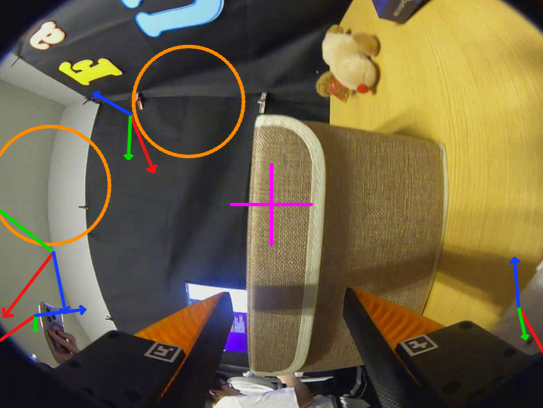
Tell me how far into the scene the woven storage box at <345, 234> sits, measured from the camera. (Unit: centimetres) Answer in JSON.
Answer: {"value_cm": 15.7}
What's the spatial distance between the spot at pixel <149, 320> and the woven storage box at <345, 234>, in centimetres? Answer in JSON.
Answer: {"value_cm": 158.5}
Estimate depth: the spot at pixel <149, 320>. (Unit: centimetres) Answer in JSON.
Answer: {"value_cm": 116.1}
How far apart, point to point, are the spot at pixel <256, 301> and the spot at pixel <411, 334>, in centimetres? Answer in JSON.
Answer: {"value_cm": 10.4}
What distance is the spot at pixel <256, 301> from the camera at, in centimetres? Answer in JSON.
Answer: {"value_cm": 14.5}
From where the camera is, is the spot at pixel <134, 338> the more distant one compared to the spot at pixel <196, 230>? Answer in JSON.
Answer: {"value": false}
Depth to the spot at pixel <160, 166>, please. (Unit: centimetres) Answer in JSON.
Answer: {"value_cm": 114.2}
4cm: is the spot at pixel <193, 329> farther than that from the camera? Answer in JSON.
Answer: {"value": true}
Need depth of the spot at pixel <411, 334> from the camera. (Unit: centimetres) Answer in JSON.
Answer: {"value_cm": 7.3}
